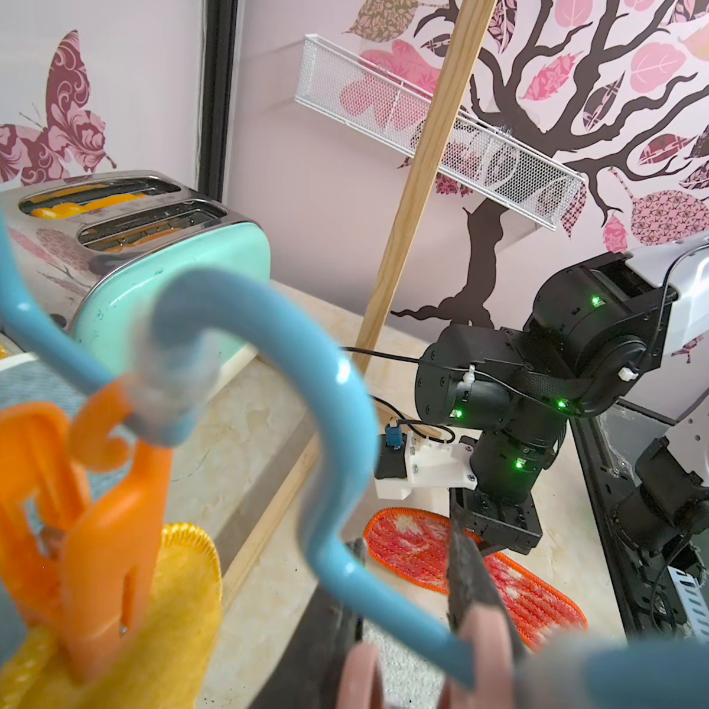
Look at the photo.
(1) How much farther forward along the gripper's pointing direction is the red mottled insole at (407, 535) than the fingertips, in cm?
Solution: Looks like 23.4 centimeters.
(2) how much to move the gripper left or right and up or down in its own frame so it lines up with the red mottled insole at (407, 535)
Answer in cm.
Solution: You'd move 1.1 centimeters right and 28.7 centimeters down.
